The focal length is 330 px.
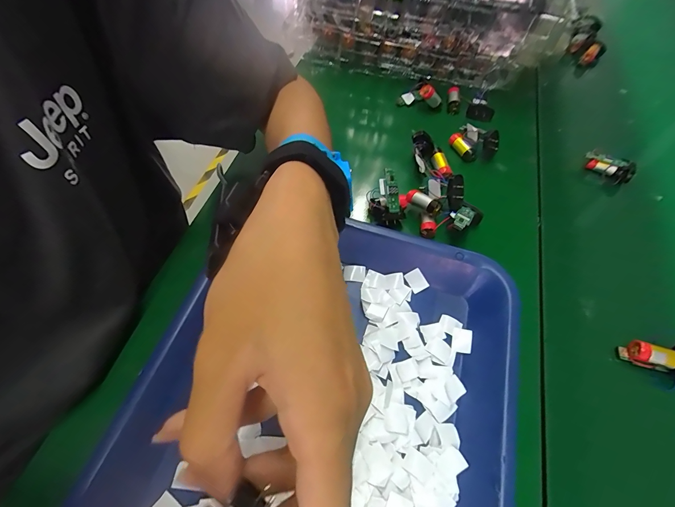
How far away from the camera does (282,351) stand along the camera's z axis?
11.3 centimetres

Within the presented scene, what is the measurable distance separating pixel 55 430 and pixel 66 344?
0.07 m

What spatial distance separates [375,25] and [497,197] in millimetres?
268

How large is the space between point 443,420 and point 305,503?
17.3 cm

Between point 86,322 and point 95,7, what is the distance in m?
0.19

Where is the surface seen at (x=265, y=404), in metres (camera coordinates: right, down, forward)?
(-0.033, 0.068, 0.150)

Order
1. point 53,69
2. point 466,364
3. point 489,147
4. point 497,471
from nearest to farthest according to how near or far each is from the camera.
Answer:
1. point 53,69
2. point 497,471
3. point 466,364
4. point 489,147

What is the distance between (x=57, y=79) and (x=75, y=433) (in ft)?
0.78

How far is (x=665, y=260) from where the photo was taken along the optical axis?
1.291 feet

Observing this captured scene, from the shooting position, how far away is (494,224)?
0.42 meters

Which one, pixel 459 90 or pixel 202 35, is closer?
pixel 202 35

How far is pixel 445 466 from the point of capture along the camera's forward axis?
22.7cm

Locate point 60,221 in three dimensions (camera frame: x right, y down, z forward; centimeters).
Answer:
(-16.2, -1.8, 19.3)

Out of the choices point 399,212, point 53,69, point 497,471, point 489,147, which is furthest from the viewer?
point 489,147

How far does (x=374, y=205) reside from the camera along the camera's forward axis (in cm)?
33.5

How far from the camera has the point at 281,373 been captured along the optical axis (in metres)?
0.11

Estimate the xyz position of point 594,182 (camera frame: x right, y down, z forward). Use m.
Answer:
(0.312, -0.087, 0.402)

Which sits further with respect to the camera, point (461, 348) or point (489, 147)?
point (489, 147)

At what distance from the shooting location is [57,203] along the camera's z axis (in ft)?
0.61

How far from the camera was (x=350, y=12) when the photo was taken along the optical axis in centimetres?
40.0

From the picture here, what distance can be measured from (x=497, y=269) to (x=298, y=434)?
234 mm

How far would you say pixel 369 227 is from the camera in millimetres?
297
